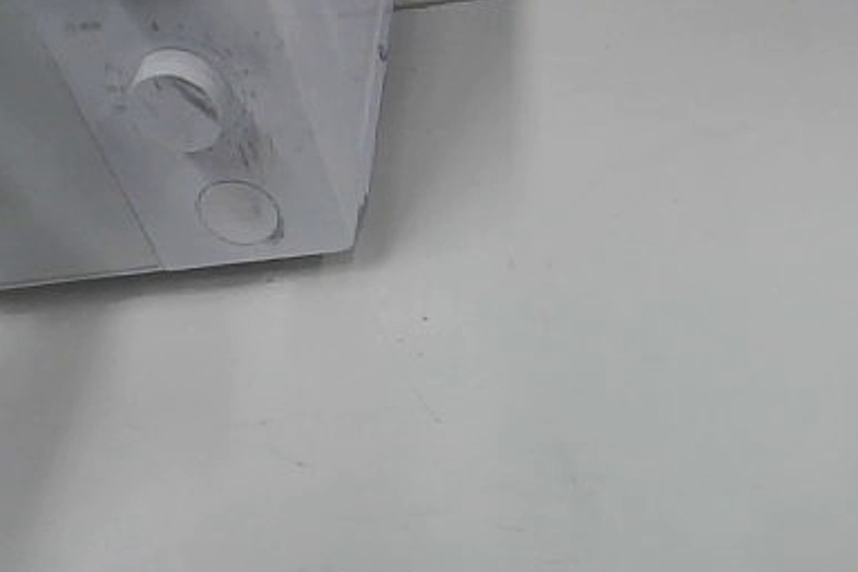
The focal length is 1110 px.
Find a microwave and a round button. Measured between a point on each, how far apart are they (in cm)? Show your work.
Microwave: pixel (59, 141), depth ≈ 47.7 cm
Round button: pixel (237, 208), depth ≈ 50.7 cm
Gap across the image ≈ 7.0 cm
Depth gap = 50.7 - 47.7 = 3.0 cm
Distance = √(gap across the image² + depth gap²) = √(7.0² + 3.0²) = 7.6 cm
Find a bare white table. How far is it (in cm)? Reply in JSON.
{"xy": [794, 296], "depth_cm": 49.8}
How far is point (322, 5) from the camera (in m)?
0.506
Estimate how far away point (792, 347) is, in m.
0.478
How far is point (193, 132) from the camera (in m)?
0.456
